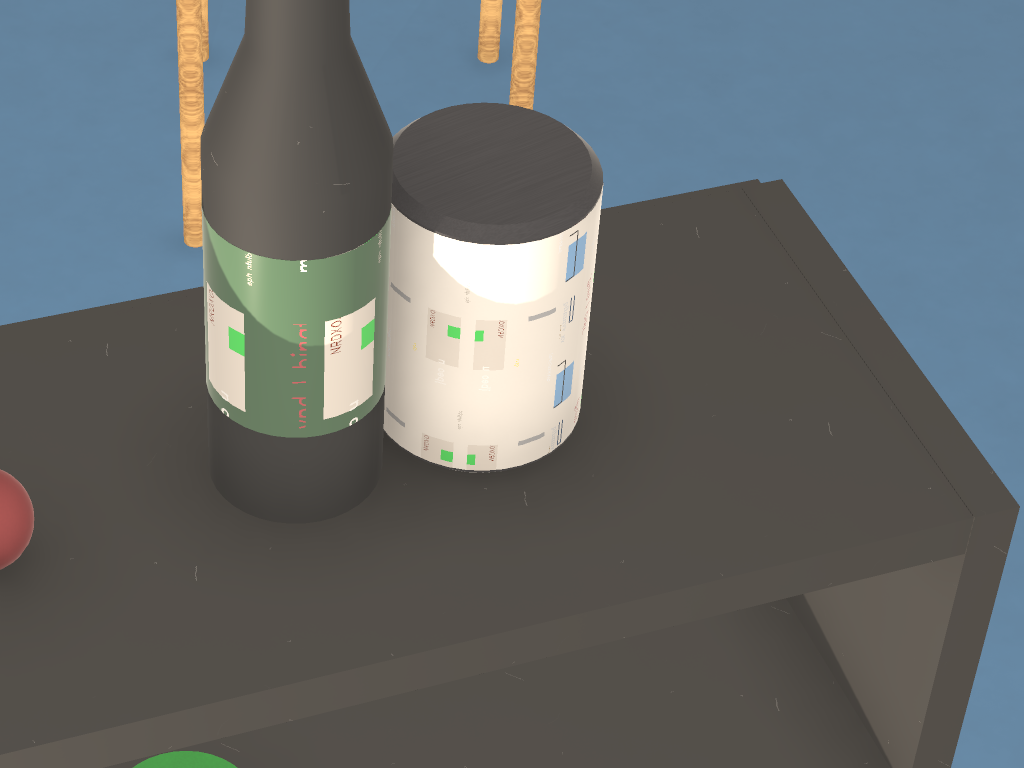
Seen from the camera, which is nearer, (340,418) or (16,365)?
(340,418)

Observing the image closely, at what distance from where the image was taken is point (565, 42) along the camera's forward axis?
3.491m

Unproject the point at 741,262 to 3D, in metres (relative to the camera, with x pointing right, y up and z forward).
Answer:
(0.088, 0.047, 1.003)

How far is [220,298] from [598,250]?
0.214 m

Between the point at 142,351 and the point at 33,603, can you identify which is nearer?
the point at 33,603

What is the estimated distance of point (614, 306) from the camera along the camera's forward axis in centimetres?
97.9

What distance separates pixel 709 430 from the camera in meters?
0.931

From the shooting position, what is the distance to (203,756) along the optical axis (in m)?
0.975

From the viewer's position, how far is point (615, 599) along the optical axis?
867 millimetres

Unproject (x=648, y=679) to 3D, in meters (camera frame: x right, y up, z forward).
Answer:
(0.054, -0.118, 1.041)

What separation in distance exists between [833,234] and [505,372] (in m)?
2.385

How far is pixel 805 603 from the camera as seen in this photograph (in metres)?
1.061

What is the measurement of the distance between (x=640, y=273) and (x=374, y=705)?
0.199m

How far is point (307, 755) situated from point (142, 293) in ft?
6.894

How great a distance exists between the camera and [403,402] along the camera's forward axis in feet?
2.935

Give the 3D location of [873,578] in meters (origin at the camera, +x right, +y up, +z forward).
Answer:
(0.137, -0.074, 0.994)

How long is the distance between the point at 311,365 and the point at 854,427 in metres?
0.213

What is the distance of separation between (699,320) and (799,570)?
126mm

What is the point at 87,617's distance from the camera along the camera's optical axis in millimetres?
848

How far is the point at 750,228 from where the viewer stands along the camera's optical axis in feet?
3.343

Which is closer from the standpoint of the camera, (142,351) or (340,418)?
(340,418)
